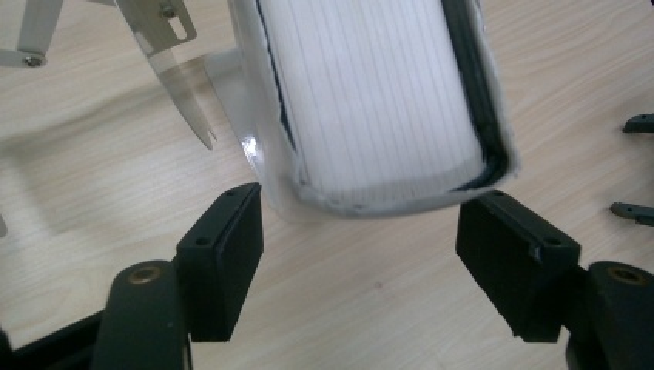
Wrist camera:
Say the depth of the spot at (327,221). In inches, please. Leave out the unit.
10.4
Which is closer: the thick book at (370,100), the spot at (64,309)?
thick book at (370,100)
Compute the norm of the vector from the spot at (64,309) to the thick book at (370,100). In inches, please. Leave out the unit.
10.7
